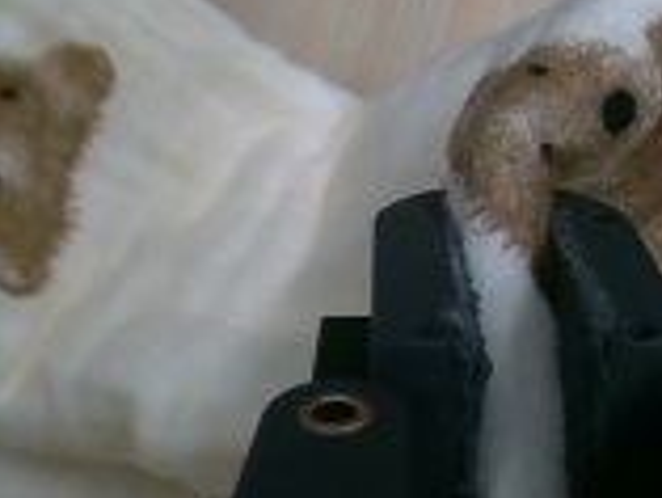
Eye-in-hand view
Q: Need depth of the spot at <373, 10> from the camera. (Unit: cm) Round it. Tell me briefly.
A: It's about 19 cm away.
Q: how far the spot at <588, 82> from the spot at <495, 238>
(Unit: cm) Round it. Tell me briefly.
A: Just about 3 cm.
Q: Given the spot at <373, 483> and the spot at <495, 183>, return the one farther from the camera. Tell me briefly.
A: The spot at <495, 183> is the more distant one.
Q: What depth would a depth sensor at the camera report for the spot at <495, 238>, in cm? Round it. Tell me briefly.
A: Looks like 11 cm.
